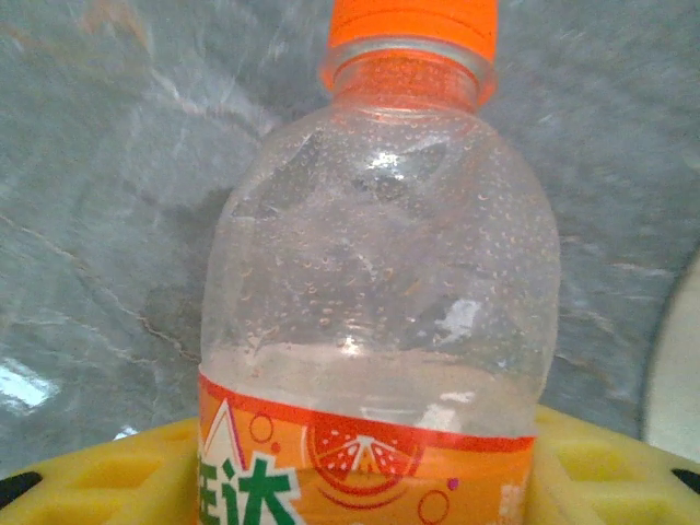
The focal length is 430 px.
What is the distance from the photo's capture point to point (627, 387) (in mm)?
180

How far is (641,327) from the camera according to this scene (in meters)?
0.18

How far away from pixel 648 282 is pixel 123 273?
19.9cm

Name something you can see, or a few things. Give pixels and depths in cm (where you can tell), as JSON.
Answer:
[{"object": "orange-capped bottle", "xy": [376, 284]}, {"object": "grey table", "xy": [98, 219], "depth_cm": 12.4}]

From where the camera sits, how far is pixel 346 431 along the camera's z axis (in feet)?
0.17

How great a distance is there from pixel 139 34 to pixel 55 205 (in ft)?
0.18

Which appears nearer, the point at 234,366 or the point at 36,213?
the point at 234,366

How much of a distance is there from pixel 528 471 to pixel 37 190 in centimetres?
13.6

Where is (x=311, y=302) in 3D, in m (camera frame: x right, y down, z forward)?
(-0.005, 0.006, 0.063)

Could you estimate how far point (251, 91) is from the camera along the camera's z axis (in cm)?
13.1

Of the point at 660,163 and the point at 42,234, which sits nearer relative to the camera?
the point at 42,234

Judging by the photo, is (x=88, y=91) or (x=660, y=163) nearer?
(x=88, y=91)

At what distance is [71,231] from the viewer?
0.401 ft

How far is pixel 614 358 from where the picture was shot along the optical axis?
17.7 cm

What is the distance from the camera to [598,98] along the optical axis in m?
0.16

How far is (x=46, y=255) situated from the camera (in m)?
0.12

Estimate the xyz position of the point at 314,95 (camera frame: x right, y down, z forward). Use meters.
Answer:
(-0.010, -0.053, 0.136)

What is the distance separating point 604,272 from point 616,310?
0.02 m
